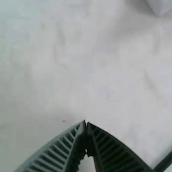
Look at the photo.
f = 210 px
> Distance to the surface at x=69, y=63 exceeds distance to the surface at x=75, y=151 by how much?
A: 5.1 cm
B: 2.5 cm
A
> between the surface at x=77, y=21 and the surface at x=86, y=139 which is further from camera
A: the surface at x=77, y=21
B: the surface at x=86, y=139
A
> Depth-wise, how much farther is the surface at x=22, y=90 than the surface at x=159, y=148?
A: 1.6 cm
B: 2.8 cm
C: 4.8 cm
B
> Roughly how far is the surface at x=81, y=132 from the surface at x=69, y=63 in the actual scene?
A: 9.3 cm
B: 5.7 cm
B
